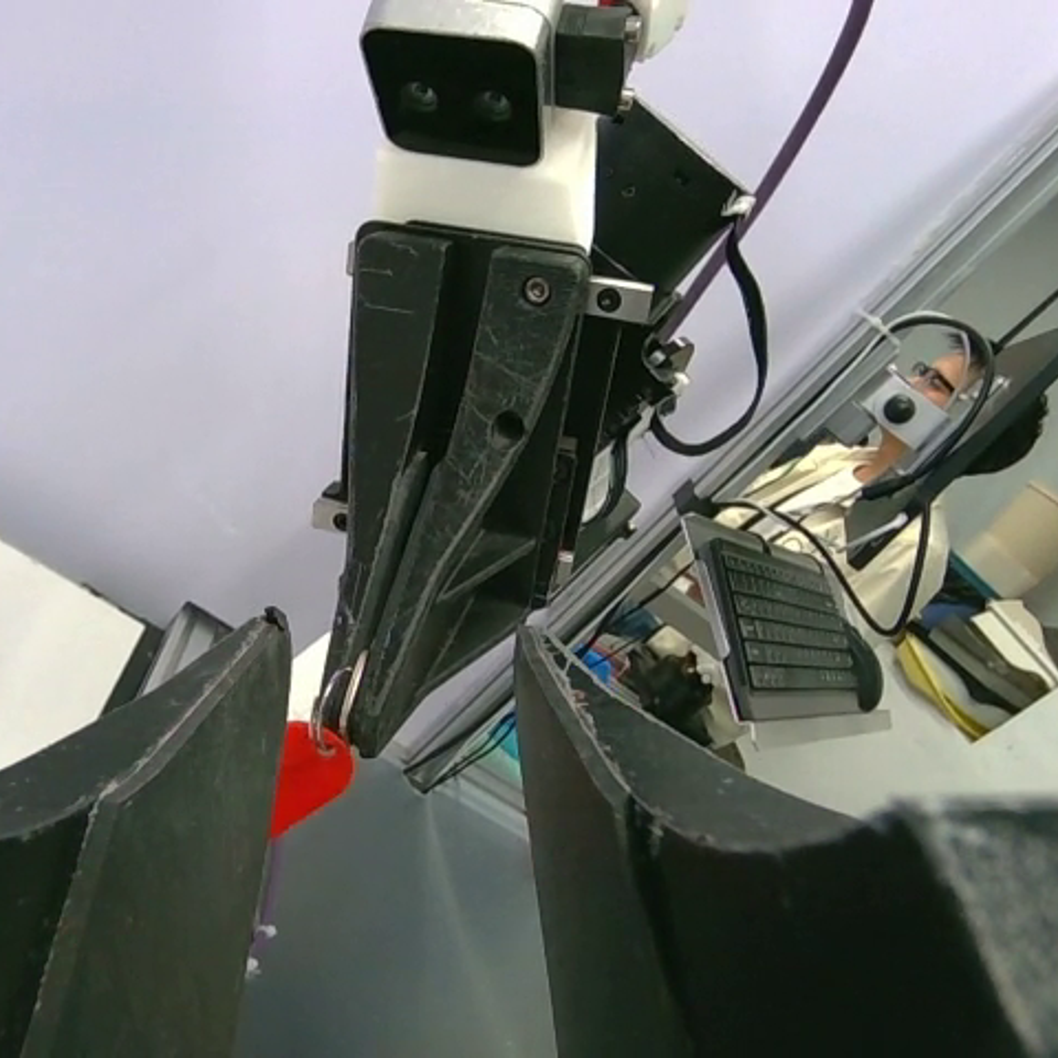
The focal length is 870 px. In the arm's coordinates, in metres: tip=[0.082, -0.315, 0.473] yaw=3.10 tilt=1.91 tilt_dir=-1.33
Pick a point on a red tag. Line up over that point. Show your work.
Red tag: at (314, 776)
Spot straight below the gripper: below the picture
Offset right in the picture ≈ 0.013 m
Offset up in the picture ≈ 0.017 m
Picture right, in the arm's axes = (cos(yaw), sin(yaw)) = (cos(3.10), sin(3.10)) = (-0.999, 0.042)
Picture up, in the arm's axes = (-sin(yaw), cos(yaw)) = (-0.042, -0.999)
Move = offset right · picture right + offset up · picture up = 0.013 · (-0.999, 0.042) + 0.017 · (-0.042, -0.999) = (-0.014, -0.016) m
Goal = tip + move = (0.082, -0.315) + (-0.014, -0.016) = (0.068, -0.331) m
Distance to move = √((-0.014)² + (-0.016)²) = 0.021 m
Lined up to begin with (within 0.02 m)? 0.021 ≥ 0.02, so no
